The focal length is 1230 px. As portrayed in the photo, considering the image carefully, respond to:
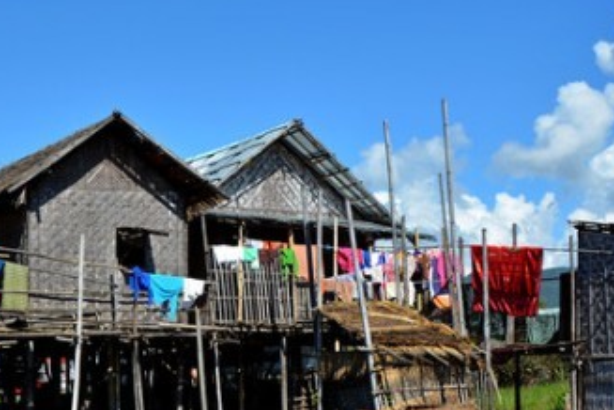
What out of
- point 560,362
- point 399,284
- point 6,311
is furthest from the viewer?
point 560,362

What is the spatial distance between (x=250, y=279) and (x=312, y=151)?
5493 millimetres

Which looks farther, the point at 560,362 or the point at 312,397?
the point at 560,362

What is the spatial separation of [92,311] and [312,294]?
459 centimetres

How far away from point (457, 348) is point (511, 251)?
3.58 metres

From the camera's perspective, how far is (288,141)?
2880 cm

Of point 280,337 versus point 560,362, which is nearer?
point 280,337

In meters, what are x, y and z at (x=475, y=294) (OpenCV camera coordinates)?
(3.19, 1.72, 24.26)

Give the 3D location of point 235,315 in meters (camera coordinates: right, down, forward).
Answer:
(-1.40, 2.16, 24.18)

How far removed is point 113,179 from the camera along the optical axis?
2542 cm

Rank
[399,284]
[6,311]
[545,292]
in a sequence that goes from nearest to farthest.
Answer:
[6,311] → [399,284] → [545,292]

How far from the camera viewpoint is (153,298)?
77.8ft

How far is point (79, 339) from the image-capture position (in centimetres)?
2084

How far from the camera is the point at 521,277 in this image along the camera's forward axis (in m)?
24.3

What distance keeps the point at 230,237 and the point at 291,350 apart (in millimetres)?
3280

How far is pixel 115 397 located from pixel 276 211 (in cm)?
656

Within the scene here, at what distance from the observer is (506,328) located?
1051 inches

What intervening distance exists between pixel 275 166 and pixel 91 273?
6.00m

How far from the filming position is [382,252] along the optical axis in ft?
92.0

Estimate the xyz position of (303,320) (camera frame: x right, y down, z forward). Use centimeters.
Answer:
(-8, 226, 2419)

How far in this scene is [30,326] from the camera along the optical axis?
2192 cm

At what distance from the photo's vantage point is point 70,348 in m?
25.0
